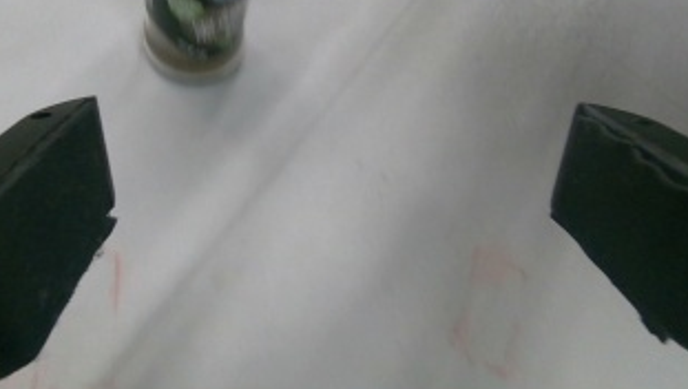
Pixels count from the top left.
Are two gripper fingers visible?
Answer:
Yes, both are visible.
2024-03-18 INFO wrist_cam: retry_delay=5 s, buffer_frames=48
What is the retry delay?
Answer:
5 s
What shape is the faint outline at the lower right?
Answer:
Roughly a rectangle
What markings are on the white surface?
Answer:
Faint reddish lines
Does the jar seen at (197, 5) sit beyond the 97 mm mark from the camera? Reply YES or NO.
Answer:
YES
